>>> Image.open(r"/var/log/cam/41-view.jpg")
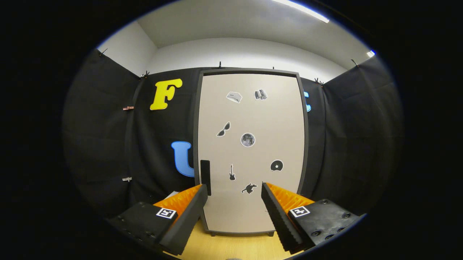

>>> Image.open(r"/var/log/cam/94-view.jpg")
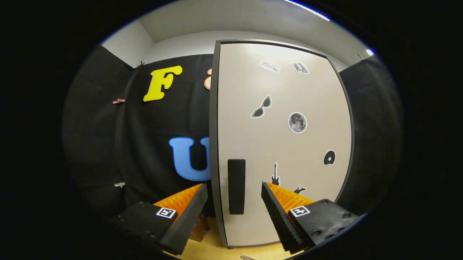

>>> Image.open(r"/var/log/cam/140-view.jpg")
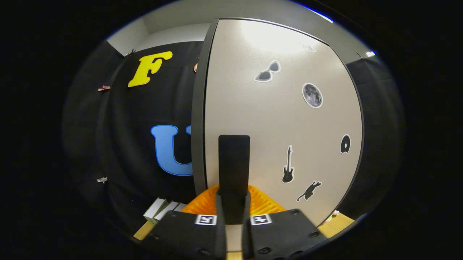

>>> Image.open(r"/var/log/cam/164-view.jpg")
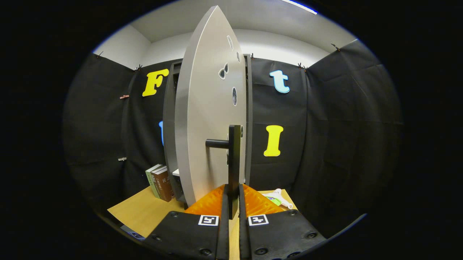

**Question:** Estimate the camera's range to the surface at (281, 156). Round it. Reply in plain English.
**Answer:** It's roughly 101 centimetres from the lens.

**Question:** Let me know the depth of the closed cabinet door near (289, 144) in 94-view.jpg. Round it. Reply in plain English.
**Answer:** Close to 21 centimetres.

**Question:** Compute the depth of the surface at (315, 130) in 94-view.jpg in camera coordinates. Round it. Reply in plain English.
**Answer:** Estimated at 21 centimetres.

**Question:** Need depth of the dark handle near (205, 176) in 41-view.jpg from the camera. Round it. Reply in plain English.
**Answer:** It's about 35 centimetres away.

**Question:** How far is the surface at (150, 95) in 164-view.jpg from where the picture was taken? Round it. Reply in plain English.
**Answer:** About 78 centimetres from the camera.

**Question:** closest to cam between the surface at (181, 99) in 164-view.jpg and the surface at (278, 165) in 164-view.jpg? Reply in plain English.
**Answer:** The surface at (181, 99) in 164-view.jpg is nearer the lens.

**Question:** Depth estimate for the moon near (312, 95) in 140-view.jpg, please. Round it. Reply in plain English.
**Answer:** About 15 centimetres.

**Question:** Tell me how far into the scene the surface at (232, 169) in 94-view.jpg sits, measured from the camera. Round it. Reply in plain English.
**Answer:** About 20 centimetres.

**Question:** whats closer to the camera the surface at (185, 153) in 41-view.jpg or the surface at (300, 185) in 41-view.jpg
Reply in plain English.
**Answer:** It's the surface at (300, 185) in 41-view.jpg.

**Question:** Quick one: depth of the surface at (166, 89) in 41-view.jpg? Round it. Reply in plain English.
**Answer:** Close to 79 centimetres.

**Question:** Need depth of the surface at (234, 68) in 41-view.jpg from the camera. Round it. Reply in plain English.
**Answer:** Around 38 centimetres.

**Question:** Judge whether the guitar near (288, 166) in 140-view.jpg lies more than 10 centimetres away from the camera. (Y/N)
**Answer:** Y

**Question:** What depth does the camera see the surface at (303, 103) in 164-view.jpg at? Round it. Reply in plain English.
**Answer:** Roughly 97 centimetres from the viewpoint.

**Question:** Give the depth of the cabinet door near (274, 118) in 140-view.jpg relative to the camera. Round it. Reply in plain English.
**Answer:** The cabinet door near (274, 118) in 140-view.jpg sits about 14 centimetres away.

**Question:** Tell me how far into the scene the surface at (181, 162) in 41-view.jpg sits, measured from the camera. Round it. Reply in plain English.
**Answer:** 78 centimetres from the camera.

